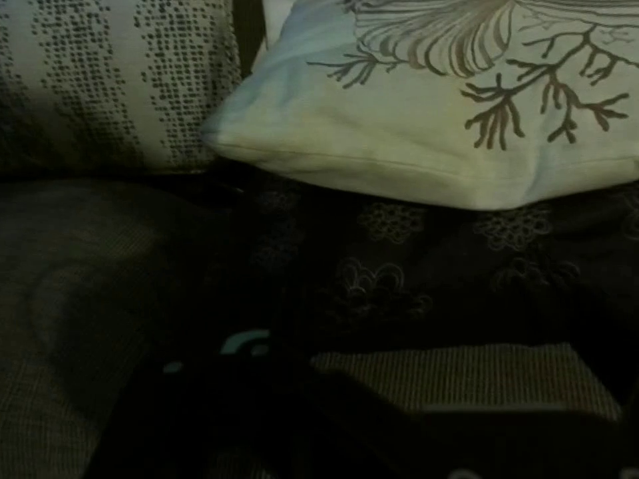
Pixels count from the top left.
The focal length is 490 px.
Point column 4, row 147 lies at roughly 66 centimeters from the camera.
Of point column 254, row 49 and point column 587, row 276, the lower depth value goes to point column 587, row 276.
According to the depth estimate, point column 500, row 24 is 37 centimeters from the camera.
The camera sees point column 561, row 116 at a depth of 31 centimeters.
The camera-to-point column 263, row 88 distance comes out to 35 centimeters.
